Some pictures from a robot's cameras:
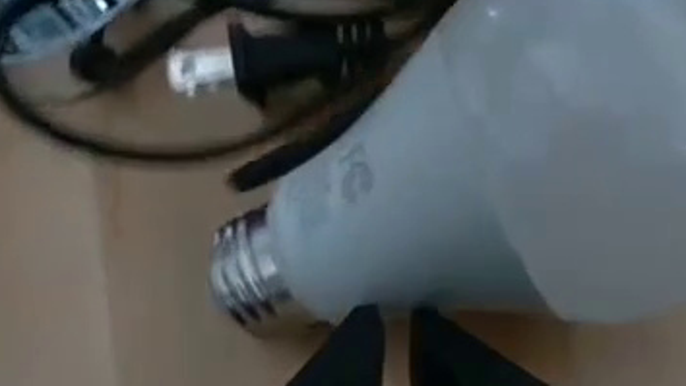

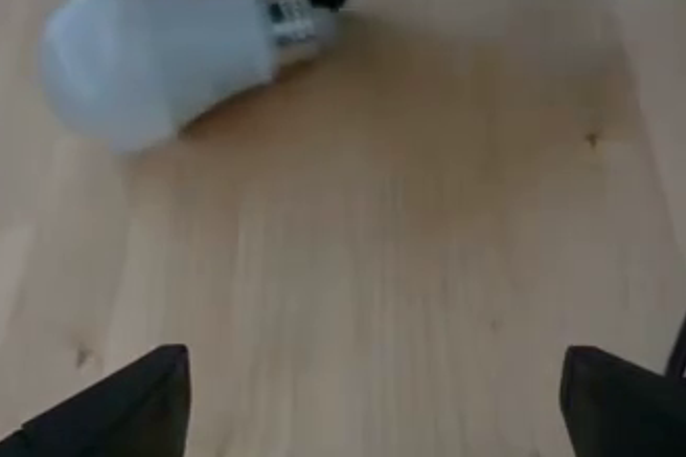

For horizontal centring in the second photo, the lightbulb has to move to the right.
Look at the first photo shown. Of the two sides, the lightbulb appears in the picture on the right.
